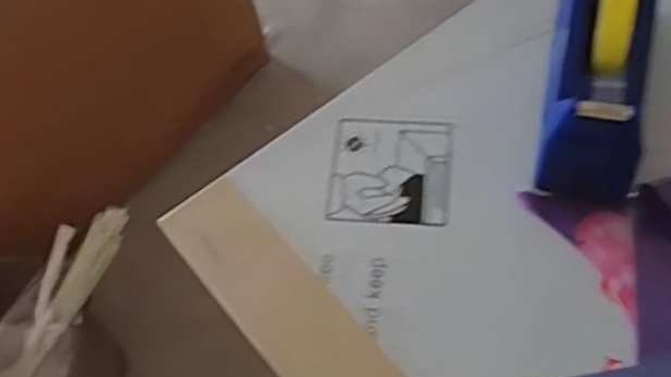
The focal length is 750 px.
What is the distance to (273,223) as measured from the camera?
1.844 ft

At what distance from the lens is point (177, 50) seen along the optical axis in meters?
1.091

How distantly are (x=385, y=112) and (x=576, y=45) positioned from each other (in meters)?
0.156

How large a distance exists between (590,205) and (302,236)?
0.698ft

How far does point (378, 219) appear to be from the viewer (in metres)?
0.561

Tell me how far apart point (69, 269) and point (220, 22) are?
44.8 cm

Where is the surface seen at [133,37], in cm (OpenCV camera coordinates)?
(-25.7, -19.3, 101.7)

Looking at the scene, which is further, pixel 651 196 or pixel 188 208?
pixel 188 208

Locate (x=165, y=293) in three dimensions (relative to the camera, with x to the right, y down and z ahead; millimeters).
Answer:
(-223, 142, 1018)

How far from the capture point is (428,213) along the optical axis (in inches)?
21.87

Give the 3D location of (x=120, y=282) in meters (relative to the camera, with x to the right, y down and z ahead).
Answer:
(-0.281, 0.127, 1.020)

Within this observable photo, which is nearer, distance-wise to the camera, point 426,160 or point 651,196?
point 651,196

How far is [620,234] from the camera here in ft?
1.712

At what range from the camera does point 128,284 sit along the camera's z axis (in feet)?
3.343

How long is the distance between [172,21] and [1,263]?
15.02 inches

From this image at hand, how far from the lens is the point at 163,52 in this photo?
1.074 meters

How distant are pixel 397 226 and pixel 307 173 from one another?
8.3 cm

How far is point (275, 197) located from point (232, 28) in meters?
0.626

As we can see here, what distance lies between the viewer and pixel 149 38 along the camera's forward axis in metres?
1.038

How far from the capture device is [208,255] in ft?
1.859
